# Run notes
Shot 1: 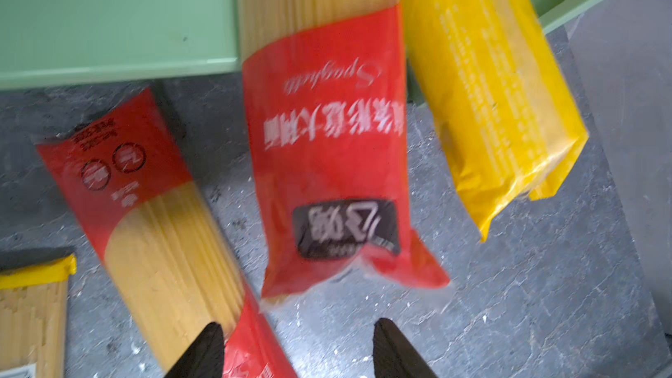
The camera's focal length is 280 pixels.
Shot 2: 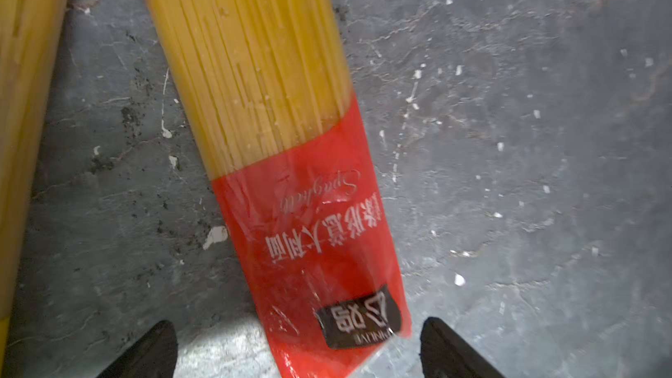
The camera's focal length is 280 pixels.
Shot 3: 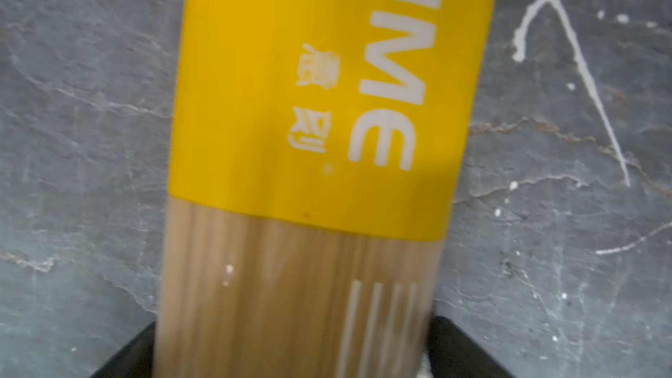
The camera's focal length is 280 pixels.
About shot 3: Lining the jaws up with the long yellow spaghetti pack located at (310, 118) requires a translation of 0.1 in right and 2.9 in up.
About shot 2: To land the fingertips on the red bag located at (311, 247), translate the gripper 0.2 in right, 0.6 in up and 1.1 in forward.
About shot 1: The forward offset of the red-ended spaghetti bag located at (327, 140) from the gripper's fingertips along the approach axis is 1.3 in.
